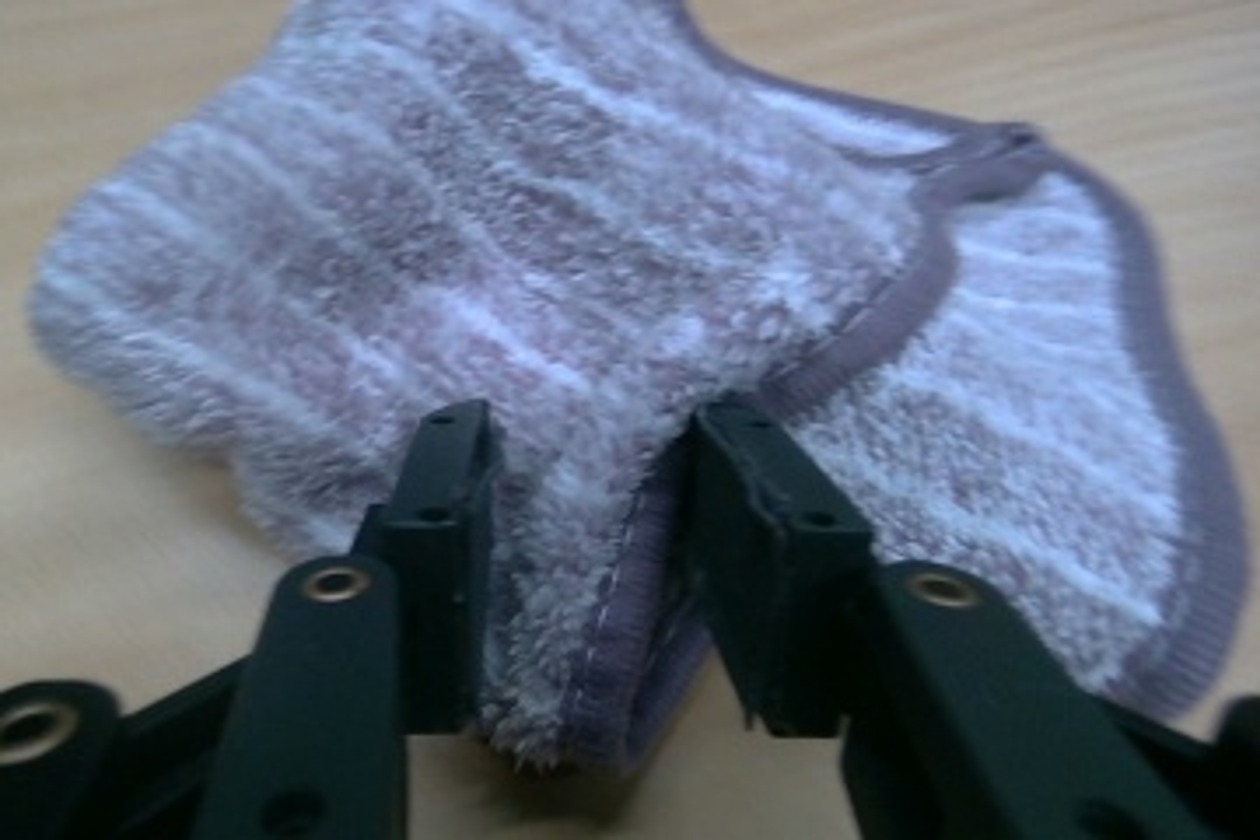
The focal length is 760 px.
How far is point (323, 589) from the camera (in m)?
0.069
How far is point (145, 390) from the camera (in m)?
0.105
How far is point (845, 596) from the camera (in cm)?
7.2
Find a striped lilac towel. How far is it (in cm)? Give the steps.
Position in the image: (600, 330)
Endpoints: (85, 381), (1188, 381)
Apparent size = 1188 - 85 = 1103 px
Real size ≈ 16.5 cm
Distance from the camera = focal length · real size / apparent size = 760 · 16.5 / 1103 = 11.4 cm
